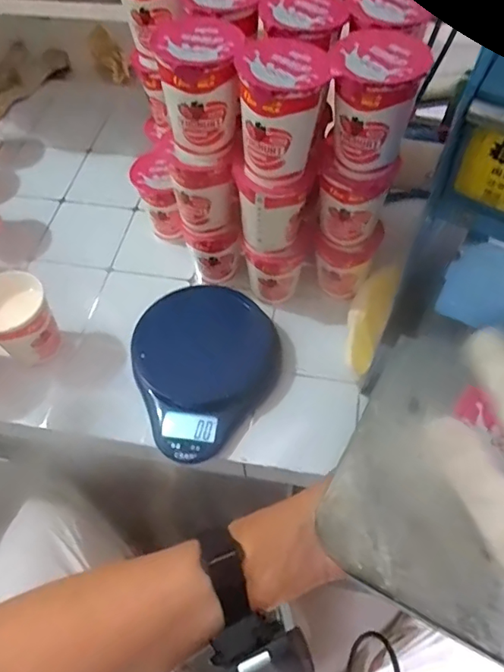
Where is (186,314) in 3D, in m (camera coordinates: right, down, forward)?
(-0.066, -0.022, 0.524)

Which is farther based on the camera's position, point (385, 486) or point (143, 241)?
point (143, 241)

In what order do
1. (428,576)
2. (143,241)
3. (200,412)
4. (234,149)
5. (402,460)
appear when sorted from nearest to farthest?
(428,576), (402,460), (234,149), (200,412), (143,241)

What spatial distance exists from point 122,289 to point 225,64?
1.015 ft

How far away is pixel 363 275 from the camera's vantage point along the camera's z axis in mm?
545

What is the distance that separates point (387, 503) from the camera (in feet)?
1.101

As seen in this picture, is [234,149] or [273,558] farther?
[234,149]

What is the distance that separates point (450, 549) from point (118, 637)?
0.210 metres

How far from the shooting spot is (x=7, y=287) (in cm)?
49.2

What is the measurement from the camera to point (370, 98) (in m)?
0.364

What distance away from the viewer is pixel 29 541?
66.3cm

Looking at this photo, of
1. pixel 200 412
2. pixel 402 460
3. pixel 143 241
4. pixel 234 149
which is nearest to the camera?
pixel 402 460

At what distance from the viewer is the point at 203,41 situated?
0.387 metres

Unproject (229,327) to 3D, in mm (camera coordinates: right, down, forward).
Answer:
(-22, -9, 520)

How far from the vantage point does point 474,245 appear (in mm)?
595

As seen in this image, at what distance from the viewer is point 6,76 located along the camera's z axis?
0.810m

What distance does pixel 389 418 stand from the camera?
362 mm

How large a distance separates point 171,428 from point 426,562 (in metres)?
0.251

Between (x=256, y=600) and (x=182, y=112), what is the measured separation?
1.175 ft

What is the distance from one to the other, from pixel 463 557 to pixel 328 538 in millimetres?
82

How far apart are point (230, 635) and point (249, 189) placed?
0.327 m

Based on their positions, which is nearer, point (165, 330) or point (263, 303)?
point (165, 330)

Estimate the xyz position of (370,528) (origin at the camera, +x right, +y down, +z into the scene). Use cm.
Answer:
(7.4, 12.0, 32.5)
